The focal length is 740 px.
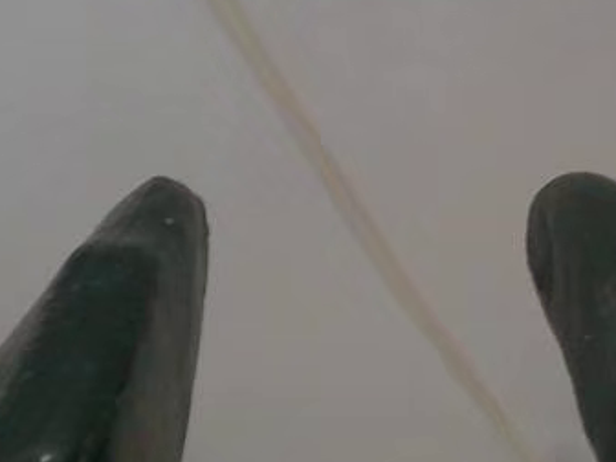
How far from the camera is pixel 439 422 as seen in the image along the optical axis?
0.990ft

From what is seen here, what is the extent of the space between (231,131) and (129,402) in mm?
152

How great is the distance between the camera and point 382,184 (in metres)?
0.211

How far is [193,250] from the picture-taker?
8.8cm

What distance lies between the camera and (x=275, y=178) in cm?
22.0

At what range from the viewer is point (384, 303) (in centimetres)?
25.2

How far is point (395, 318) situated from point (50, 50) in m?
0.139

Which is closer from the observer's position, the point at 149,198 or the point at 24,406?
the point at 24,406

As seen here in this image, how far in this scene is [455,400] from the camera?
0.286m

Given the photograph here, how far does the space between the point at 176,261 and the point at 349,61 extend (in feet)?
0.383

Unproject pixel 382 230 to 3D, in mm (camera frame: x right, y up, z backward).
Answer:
(22, 1, -226)

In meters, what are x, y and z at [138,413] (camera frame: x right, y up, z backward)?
(-0.015, -0.016, -0.066)

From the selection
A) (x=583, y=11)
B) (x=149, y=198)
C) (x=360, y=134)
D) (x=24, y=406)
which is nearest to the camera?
(x=24, y=406)

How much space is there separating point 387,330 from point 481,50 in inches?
4.69

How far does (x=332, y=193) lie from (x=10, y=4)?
0.333ft

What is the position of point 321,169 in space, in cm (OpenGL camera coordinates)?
(0.4, 1.8, -21.3)

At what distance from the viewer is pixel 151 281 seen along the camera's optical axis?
0.071m

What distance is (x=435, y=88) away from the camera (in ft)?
0.601

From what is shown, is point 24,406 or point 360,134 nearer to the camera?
point 24,406

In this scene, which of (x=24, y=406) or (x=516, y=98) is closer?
(x=24, y=406)

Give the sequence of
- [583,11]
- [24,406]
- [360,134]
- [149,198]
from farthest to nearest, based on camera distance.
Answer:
[360,134] > [583,11] > [149,198] > [24,406]

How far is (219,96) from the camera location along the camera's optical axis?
20.1 cm
